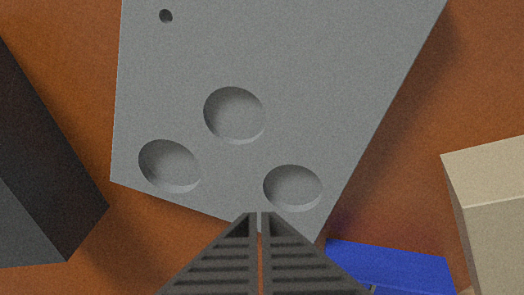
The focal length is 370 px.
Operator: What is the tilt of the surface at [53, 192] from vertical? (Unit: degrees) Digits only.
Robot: 0
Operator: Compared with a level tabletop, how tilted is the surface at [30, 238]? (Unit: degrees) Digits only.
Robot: 0
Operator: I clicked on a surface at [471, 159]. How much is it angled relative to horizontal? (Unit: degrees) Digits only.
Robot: 90
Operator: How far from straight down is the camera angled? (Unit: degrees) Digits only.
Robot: 34
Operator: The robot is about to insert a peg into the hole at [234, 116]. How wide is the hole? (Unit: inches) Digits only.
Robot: 1
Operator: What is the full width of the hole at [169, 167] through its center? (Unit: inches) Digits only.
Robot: 1
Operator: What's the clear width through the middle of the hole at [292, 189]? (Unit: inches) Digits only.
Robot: 1
